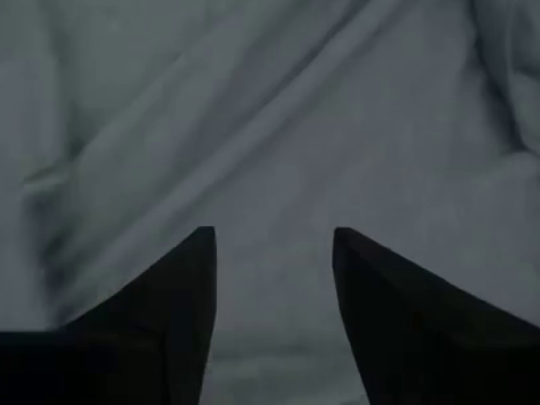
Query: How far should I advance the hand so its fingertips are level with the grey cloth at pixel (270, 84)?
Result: 12.9 cm.
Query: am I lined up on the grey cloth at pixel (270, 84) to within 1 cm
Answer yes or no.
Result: No.
